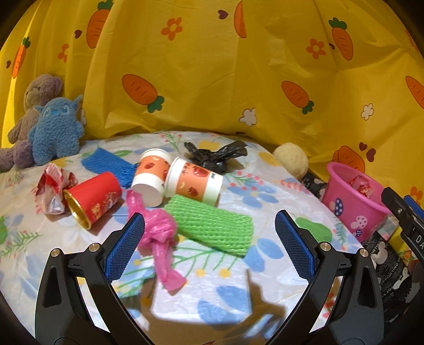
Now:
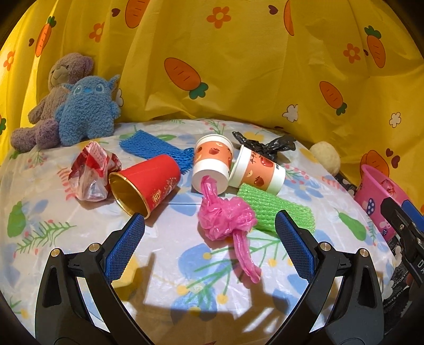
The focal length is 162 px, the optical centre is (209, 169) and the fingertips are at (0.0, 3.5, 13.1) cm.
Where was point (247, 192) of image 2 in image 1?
[176, 204]
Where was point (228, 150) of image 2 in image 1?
[165, 163]
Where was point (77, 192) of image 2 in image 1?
[43, 207]
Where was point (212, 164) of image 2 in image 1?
[145, 178]
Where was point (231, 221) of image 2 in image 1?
[146, 232]
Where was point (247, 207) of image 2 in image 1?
[165, 218]
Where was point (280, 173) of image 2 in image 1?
[215, 182]
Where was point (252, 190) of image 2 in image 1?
[182, 201]
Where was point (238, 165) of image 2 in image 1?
[170, 177]
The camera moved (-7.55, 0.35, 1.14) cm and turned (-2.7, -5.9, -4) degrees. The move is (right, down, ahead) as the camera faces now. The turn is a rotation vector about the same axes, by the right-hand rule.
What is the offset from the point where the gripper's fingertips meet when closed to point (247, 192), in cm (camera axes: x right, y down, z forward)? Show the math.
In image 1: (176, 204)
Lens distortion: small
Corrected for the turn = (176, 204) rotated by (2.7, 5.9, 4) degrees = (191, 194)
Disparity in x = 191 − 247 = -56 px
Pixels from centre = 191 − 209 = -18 px
Depth = (focal length × move right − pixels from centre × move ahead) ÷ disparity = (162 × (-7.55) − (-18) × 1.14) ÷ (-56) = (-1223.1 − (-20.52)) ÷ (-56) = -1202.58 ÷ (-56) = 21.5 cm
Right of the camera ≈ 5.1 cm
Down from the camera ≈ 3.2 cm
Offset = (right, down, depth) − fingertips = (5.1, 3.2, 21.5) − (0.0, 3.5, 13.1) = (5.1, -0.3, 8.4) cm
Between the fingers? no
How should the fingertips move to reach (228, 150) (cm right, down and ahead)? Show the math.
In image 1: (165, 163)
Lens distortion: small
Corrected for the turn = (165, 163) rotated by (2.7, 5.9, 4) degrees = (183, 153)
Disparity in x = 183 − 228 = -45 px
Pixels from centre = 183 − 209 = -26 px
Depth = (focal length × move right − pixels from centre × move ahead) ÷ disparity = (162 × (-7.55) − (-26) × 1.14) ÷ (-45) = (-1223.1 − (-29.64)) ÷ (-45) = -1193.46 ÷ (-45) = 26.5 cm
Right of the camera = (x − centre x) × depth ÷ focal length = (228 − 209) × 26.5 ÷ 162 = 3.1 cm
Down from the camera = (y − centre y) × depth ÷ focal length = (150 − 169) × 26.5 ÷ 162 = -3.1 cm
Offset = (right, down, depth) − fingertips = (3.1, -3.1, 26.5) − (0.0, 3.5, 13.1) = (3.1, -6.6, 13.4) cm
Between the fingers? no
